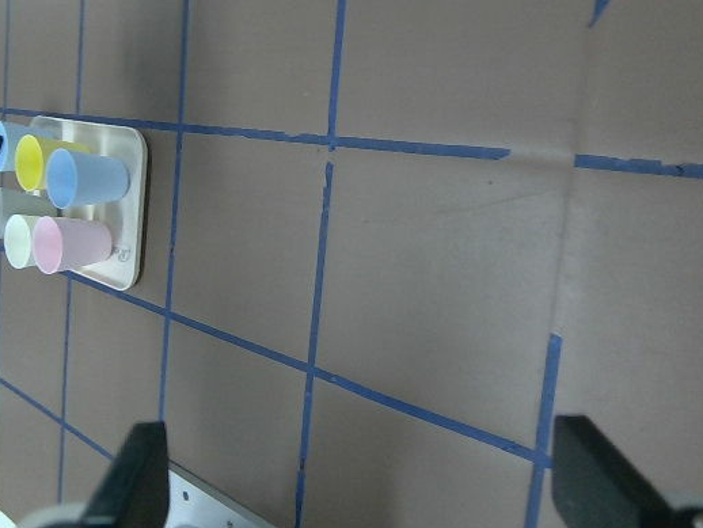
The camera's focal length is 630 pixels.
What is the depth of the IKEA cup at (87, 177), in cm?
81.9
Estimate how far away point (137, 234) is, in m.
0.83
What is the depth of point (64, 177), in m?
0.80
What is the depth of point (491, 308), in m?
0.53
